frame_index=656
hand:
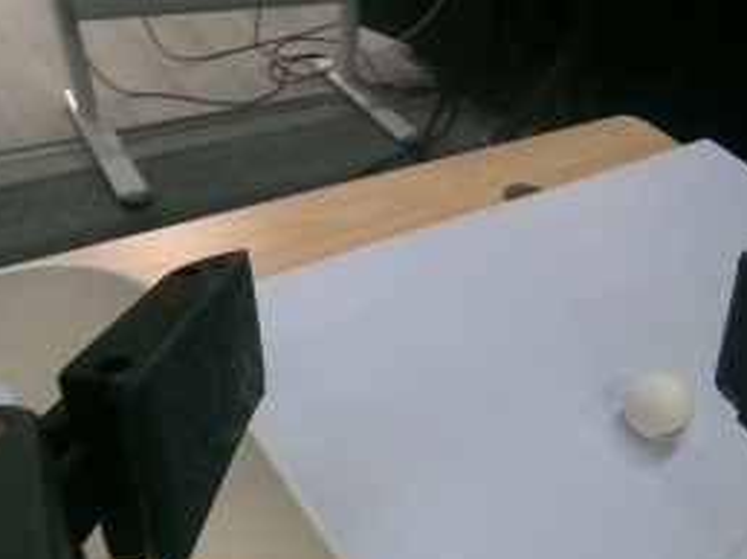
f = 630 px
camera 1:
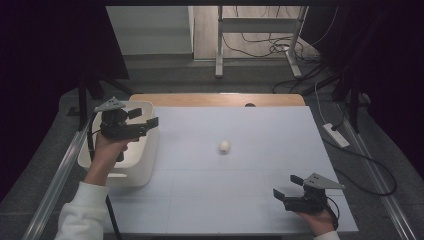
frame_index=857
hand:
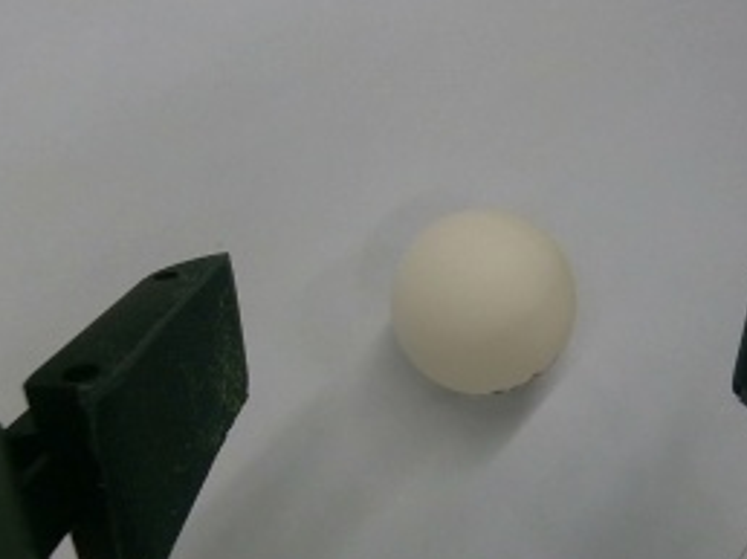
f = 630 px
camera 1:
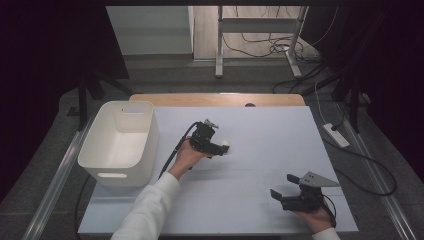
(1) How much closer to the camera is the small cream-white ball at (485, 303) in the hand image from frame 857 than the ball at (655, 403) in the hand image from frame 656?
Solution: 23.2 centimetres
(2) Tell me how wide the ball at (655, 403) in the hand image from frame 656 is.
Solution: around 4.1 centimetres
